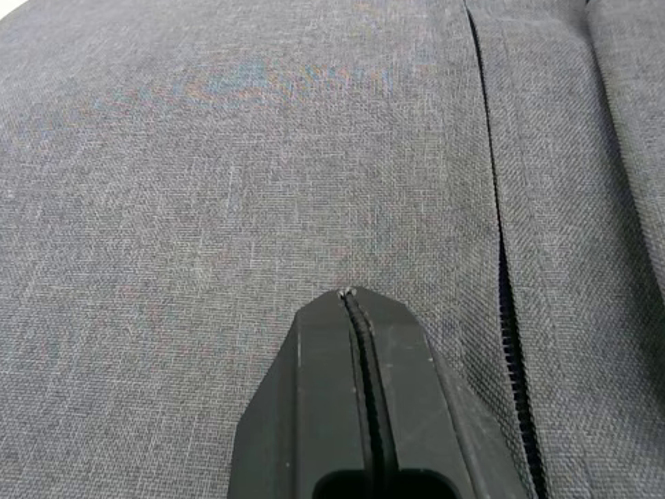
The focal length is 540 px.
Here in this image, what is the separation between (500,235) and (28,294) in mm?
96

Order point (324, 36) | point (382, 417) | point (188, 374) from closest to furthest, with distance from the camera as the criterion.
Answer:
point (382, 417), point (188, 374), point (324, 36)

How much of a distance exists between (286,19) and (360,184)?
0.09 m

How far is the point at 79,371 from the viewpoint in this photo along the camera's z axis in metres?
0.10

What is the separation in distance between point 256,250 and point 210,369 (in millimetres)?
25

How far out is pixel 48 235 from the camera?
0.392 feet

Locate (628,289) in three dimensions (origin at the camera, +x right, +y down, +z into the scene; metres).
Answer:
(0.049, 0.007, 0.091)

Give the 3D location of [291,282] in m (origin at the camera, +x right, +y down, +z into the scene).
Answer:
(-0.008, 0.006, 0.100)

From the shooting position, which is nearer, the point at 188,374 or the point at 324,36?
the point at 188,374

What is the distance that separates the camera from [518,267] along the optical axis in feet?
0.31

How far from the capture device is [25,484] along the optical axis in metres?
0.09

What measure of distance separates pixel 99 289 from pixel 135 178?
0.03m

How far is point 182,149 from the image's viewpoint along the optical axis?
0.13 m

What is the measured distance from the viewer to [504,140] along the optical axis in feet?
0.38

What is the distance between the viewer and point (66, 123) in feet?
0.48

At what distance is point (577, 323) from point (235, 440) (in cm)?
5.5

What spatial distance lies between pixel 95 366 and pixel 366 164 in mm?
68

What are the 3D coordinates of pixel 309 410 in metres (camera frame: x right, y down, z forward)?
(-0.003, 0.019, 0.063)

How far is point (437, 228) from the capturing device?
0.340 feet

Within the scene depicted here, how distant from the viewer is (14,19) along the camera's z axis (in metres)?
0.22

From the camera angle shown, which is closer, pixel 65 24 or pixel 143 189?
pixel 143 189

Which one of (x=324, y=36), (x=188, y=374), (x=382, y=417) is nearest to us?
(x=382, y=417)
